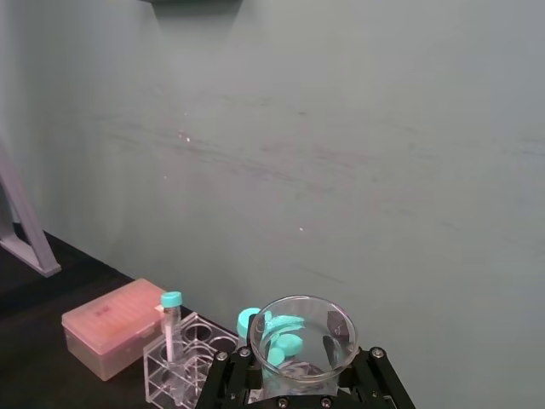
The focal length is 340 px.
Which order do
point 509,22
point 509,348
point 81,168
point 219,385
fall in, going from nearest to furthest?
point 219,385, point 509,22, point 509,348, point 81,168

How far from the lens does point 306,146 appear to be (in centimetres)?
66.9

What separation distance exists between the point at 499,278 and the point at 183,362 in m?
0.511

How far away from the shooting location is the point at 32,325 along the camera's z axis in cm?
46.6

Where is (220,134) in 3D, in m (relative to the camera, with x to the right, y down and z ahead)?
(-0.117, -0.163, 0.771)

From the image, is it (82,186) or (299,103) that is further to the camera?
(82,186)

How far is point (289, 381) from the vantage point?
0.120 meters

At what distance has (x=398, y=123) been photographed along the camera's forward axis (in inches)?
22.39

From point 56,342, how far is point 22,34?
1.117 meters

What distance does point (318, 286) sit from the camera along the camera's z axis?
73.9 cm

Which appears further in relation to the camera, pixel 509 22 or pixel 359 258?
pixel 359 258

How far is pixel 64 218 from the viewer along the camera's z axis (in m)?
1.260

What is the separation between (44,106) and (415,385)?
135.6 centimetres

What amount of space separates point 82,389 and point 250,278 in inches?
19.16

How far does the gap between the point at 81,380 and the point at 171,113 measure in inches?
24.48

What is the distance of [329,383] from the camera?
12.3 centimetres

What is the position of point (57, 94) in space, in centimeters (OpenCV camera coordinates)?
(-69.3, -35.9, 107.3)

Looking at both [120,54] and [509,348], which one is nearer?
[509,348]

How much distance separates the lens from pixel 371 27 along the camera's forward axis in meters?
0.553

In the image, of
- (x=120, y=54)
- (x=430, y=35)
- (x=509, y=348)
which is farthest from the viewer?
(x=120, y=54)

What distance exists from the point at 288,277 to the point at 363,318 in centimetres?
18.4

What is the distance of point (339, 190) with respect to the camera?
0.656m

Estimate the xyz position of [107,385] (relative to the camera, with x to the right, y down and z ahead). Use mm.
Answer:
(-191, 210, 387)
